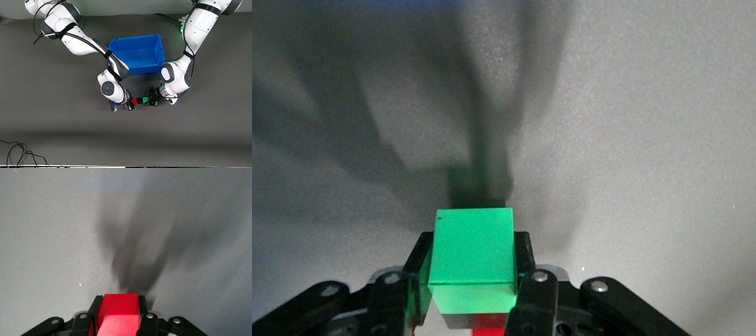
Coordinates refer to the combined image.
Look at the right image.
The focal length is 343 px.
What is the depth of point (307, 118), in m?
0.123
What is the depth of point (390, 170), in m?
0.145
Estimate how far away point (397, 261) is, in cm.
19.5
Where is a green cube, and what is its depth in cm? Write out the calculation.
Pixel: (474, 258)
Edges: (470, 209), (473, 315)
Size in pixels = sqrt((473 - 470)^2 + (315 - 209)^2) = 106 px
True size: about 4.6 cm
Depth = focal length * true size / size in pixels = 343 * 4.6 / 106 = 14.9 cm
